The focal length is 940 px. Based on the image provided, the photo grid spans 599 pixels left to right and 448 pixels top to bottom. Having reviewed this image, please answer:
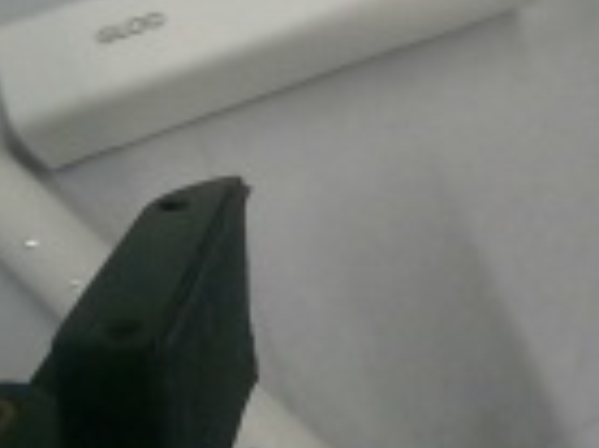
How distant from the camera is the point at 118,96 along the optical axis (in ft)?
0.484

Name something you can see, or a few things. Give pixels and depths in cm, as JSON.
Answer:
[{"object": "glue stick", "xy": [265, 10], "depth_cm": 14.8}]

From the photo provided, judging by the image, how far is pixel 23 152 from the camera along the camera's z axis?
6.58 inches

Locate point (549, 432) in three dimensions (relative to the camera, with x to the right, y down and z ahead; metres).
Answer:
(0.040, 0.033, 0.146)

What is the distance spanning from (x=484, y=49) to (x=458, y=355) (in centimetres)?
5.6

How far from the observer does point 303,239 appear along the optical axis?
158mm

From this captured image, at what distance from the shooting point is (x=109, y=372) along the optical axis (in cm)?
7.0

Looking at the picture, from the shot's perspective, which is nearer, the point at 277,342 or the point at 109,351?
the point at 109,351

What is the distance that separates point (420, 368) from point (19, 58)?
0.260 feet

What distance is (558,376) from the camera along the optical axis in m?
0.148

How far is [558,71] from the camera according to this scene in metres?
0.164

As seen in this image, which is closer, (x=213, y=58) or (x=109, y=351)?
(x=109, y=351)

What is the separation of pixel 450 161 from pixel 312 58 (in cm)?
3.0

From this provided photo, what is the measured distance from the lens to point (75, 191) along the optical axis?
0.163m

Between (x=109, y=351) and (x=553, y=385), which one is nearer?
(x=109, y=351)

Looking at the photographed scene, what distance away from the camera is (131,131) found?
0.514ft

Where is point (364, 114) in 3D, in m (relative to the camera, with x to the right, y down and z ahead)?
(0.012, -0.019, 0.164)
